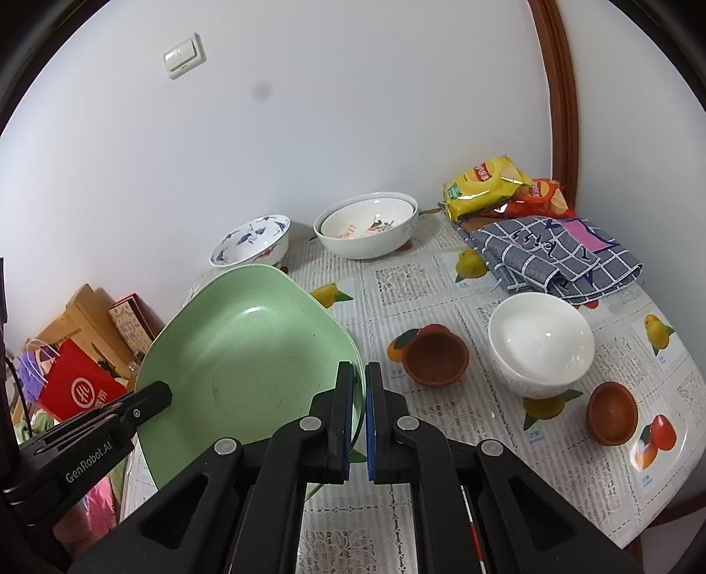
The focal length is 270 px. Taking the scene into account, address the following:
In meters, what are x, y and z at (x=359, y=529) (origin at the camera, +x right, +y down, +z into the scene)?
(0.001, 0.207, 0.183)

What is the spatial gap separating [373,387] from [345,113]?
539mm

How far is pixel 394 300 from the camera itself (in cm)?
39.4

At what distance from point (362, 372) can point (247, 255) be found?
0.534 metres

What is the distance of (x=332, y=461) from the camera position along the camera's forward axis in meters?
0.065

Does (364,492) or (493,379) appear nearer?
(364,492)

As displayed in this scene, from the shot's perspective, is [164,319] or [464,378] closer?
[464,378]

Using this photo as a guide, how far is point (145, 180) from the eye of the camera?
1.506 feet

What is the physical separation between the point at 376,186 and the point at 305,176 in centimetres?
15.4

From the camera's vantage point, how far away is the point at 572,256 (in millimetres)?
332

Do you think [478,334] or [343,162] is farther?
[343,162]

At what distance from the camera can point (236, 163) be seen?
1.594 ft

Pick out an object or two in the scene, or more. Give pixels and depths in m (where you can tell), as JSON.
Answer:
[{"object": "white bowl", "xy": [540, 349], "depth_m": 0.267}, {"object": "folded checked cloth", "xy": [551, 260]}]

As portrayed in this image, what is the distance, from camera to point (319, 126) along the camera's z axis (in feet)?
1.514

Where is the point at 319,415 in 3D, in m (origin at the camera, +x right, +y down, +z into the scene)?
(-0.013, 0.038, 0.084)

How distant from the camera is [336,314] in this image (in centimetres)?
40.0

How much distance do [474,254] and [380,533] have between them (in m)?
0.412

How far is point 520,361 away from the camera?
26.6cm
